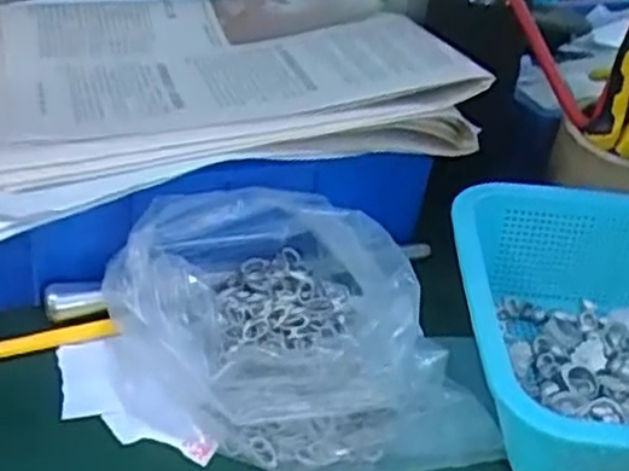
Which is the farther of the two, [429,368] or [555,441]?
[429,368]

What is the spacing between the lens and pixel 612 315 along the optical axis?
49.8cm

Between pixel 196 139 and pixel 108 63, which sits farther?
pixel 108 63

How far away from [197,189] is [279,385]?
110 mm

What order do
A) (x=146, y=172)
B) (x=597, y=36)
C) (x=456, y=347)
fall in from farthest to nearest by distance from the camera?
(x=597, y=36) → (x=456, y=347) → (x=146, y=172)

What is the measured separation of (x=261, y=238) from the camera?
0.472m

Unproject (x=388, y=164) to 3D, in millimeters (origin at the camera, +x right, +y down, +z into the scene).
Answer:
(43, -41, 487)

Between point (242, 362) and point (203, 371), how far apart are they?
20 mm

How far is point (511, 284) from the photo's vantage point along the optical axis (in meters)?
0.500

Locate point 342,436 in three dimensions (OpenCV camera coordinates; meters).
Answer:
(0.014, 0.099, 0.417)

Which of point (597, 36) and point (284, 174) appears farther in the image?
point (597, 36)

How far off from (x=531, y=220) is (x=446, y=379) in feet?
0.377

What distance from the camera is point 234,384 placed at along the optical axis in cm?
41.2

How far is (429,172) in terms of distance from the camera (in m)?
0.503

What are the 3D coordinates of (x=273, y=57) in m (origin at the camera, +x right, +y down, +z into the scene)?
(-0.026, -0.111, 0.520)

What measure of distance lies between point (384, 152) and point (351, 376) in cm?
13.3

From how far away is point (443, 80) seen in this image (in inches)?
17.88

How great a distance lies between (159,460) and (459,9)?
1.047 feet

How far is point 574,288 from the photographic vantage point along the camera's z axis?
1.674 feet

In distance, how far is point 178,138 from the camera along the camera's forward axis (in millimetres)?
422

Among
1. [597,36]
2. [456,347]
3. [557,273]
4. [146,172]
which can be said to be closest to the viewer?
[146,172]

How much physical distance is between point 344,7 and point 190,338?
0.254 meters

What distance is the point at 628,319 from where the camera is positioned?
19.60 inches
